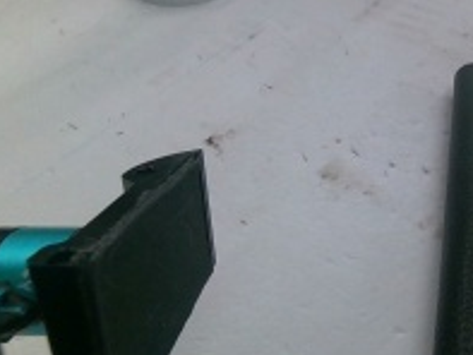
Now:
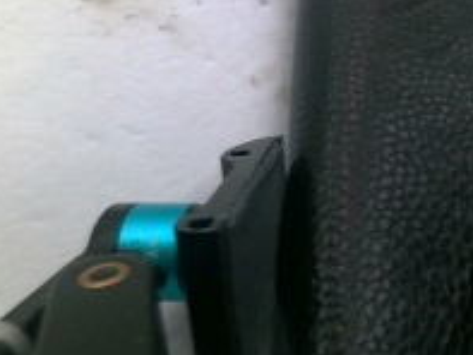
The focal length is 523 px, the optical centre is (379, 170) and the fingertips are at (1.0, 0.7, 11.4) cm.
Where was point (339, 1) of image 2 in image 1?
[472, 176]
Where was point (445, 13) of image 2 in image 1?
out of view
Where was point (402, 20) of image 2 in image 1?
out of view
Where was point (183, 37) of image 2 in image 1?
[377, 198]
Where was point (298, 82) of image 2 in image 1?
[447, 228]
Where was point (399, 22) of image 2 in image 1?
out of view
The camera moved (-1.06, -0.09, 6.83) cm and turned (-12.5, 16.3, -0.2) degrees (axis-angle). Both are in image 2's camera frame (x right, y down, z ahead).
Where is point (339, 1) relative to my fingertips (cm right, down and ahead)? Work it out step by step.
Same point in image 1: (472, 176)
Lens distortion: small
Corrected for the turn = (472, 176) rotated by (12.5, -16.3, 0.2) degrees = (322, 60)
Parallax in y = 60 - 1 = 59 px
Pixels from centre = 60 - 170 = -110 px
Depth = (focal length × move down - pixels from centre × move ahead) / parallax = (523 × (-0.09) - (-110) × 6.83) / 59 = (-47.07 - (-751.3)) / 59 = 704.23 / 59 = 11.9 cm
Right of the camera = (x - centre x) × depth / focal length = (339 - 379) × 11.9 / 523 = -0.9 cm
Down from the camera = (y - centre y) × depth / focal length = (1 - 170) × 11.9 / 523 = -3.8 cm
From the fingertips = (right, down, depth) - fingertips = (-0.9, -3.8, 11.9) - (1.0, 0.7, 11.4) = (-1.9, -4.5, 0.5) cm
Between the fingers? no
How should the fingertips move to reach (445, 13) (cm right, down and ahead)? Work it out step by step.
Same point in image 1: out of view, so can't triangulate
Estimated depth ≈ 12.7 cm
Right of the camera = (x - centre x) × depth / focal length = (445 - 379) × 12.7 / 523 = 1.6 cm
Down from the camera = (y - centre y) × depth / focal length = (13 - 170) × 12.7 / 523 = -3.8 cm
From the fingertips = (right, down, depth) - fingertips = (1.6, -3.8, 12.7) - (1.0, 0.7, 11.4) = (0.6, -4.5, 1.3) cm
Between the fingers? no
